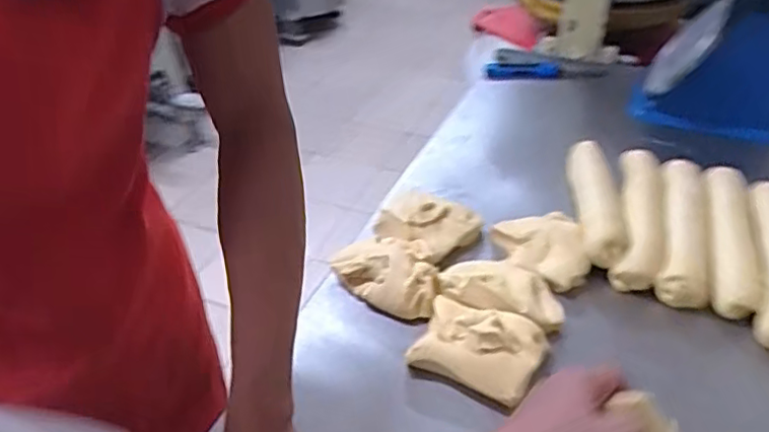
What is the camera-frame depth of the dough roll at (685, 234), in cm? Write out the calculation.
Edges: (682, 160), (681, 307)
Real span parallel to the image plane ≈ 19.4 cm
Span in the image = √((682 − 681)² + (307 − 160)²) = 147 px
Focal length ≈ 630 px
Distance = focal length × real span ÷ span in the image = 630 × 19.4 ÷ 147 = 83.1 cm
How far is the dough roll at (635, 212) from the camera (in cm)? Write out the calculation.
Edges: (647, 150), (633, 291)
Real span parallel to the image plane ≈ 18.9 cm
Span in the image = √((647 − 633)² + (291 − 150)²) = 142 px
Distance = focal length × real span ÷ span in the image = 630 × 18.9 ÷ 142 = 83.9 cm
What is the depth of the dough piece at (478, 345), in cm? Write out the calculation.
Edges: (427, 323), (536, 370)
Real span parallel to the image plane ≈ 12.3 cm
Span in the image = √((536 − 427)² + (370 − 323)²) = 119 px
Distance = focal length × real span ÷ span in the image = 630 × 12.3 ÷ 119 = 65.1 cm
